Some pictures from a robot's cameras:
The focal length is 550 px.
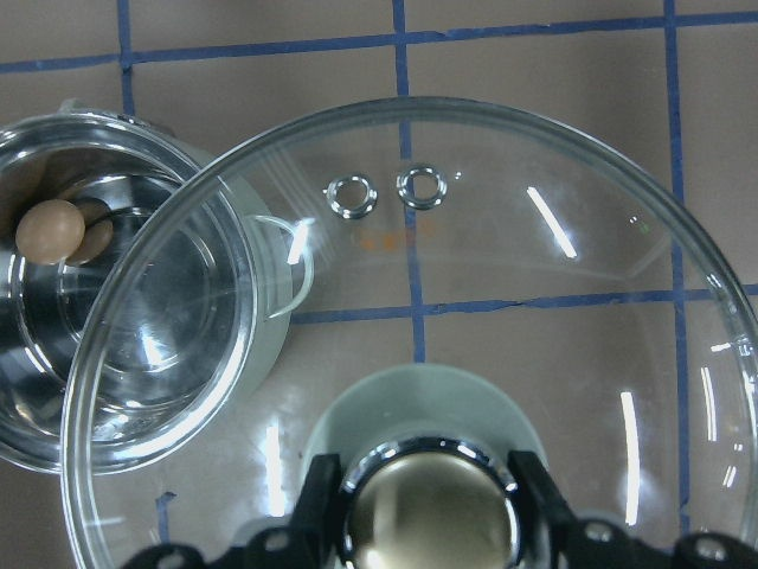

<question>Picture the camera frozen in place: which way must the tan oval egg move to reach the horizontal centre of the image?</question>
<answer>right</answer>
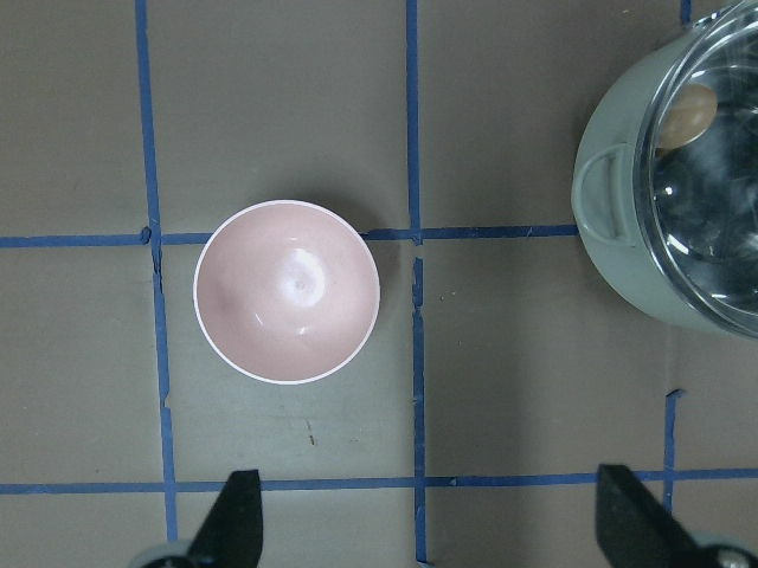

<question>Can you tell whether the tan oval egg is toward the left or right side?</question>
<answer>right</answer>
